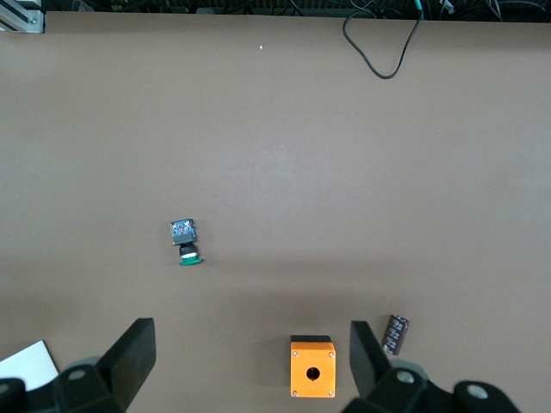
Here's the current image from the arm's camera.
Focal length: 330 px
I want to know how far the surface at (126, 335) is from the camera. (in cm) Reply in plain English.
The picture puts the surface at (126, 335) at a depth of 13.1 centimeters.
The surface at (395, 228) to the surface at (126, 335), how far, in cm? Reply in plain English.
The estimated distance from the surface at (126, 335) to the surface at (395, 228) is 53.4 centimeters.
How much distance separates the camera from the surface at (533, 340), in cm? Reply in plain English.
Looking through the camera, the surface at (533, 340) is about 58.8 centimeters away.
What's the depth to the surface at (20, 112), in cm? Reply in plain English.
The camera depth at the surface at (20, 112) is 60.7 centimeters.
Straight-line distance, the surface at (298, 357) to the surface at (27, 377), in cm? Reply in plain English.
Between the surface at (298, 357) and the surface at (27, 377), the distance is 46.7 centimeters.
